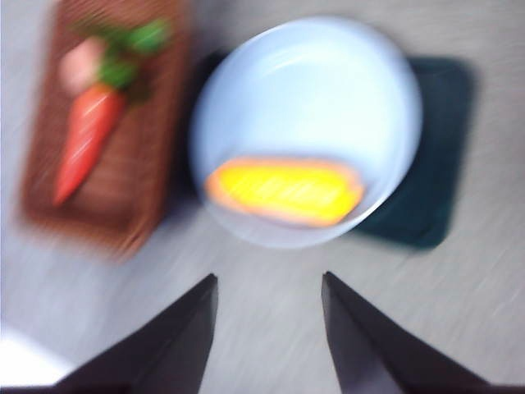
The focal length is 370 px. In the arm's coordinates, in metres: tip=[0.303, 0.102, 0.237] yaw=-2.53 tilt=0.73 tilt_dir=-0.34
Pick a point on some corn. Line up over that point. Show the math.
Corn: at (283, 191)
Going straight down, the gripper lands at: (385, 280)
Error right in the picture ≈ -0.068 m
Error up in the picture ≈ 0.070 m
Picture right, in the arm's axes = (cos(yaw), sin(yaw)) = (cos(-2.53), sin(-2.53)) = (-0.819, -0.574)
Picture up, in the arm's axes = (-sin(yaw), cos(yaw)) = (0.574, -0.819)
Move = error right × picture right + error up × picture up = -0.068 × (-0.819, -0.574) + 0.070 × (0.574, -0.819) = (0.096, -0.018) m
Goal = tip + move = (0.303, 0.102) + (0.096, -0.018) = (0.399, 0.084) m
Length of the move = √(0.096² + (-0.018)²) = 0.098 m
Lined up to begin with (within 0.02 m)? 0.098 ≥ 0.02, so no
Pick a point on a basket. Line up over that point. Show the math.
Basket: at (106, 205)
Going straight down, the gripper lands at: (385, 280)
Error right in the picture ≈ -0.297 m
Error up in the picture ≈ 0.076 m
Picture right, in the arm's axes = (cos(yaw), sin(yaw)) = (cos(-2.53), sin(-2.53)) = (-0.819, -0.574)
Picture up, in the arm's axes = (-sin(yaw), cos(yaw)) = (0.574, -0.819)
Move = error right × picture right + error up × picture up = -0.297 × (-0.819, -0.574) + 0.076 × (0.574, -0.819) = (0.287, 0.108) m
Goal = tip + move = (0.303, 0.102) + (0.287, 0.108) = (0.590, 0.210) m
Length of the move = √(0.287² + 0.108²) = 0.307 m
Lined up to begin with (within 0.02 m)? 0.307 ≥ 0.02, so no
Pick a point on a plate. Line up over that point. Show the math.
Plate: at (312, 91)
Going straight down, the gripper lands at: (385, 280)
Error right in the picture ≈ -0.053 m
Error up in the picture ≈ 0.170 m
Picture right, in the arm's axes = (cos(yaw), sin(yaw)) = (cos(-2.53), sin(-2.53)) = (-0.819, -0.574)
Picture up, in the arm's axes = (-sin(yaw), cos(yaw)) = (0.574, -0.819)
Move = error right × picture right + error up × picture up = -0.053 × (-0.819, -0.574) + 0.170 × (0.574, -0.819) = (0.141, -0.109) m
Goal = tip + move = (0.303, 0.102) + (0.141, -0.109) = (0.444, -0.007) m
Length of the move = √(0.141² + (-0.109)²) = 0.178 m
Lined up to begin with (within 0.02 m)? 0.178 ≥ 0.02, so no
